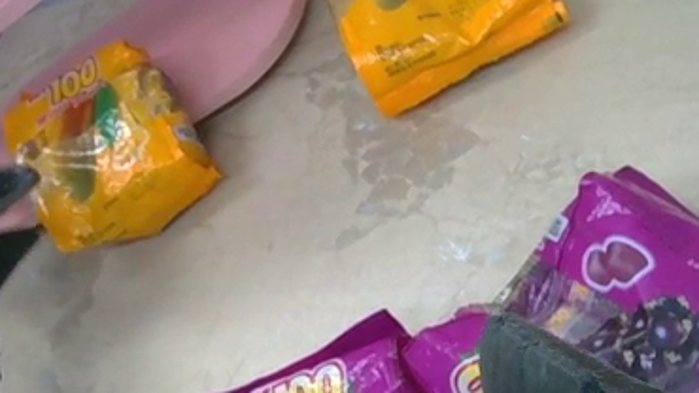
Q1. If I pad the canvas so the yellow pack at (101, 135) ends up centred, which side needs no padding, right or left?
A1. right

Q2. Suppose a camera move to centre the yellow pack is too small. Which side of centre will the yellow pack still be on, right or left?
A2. left

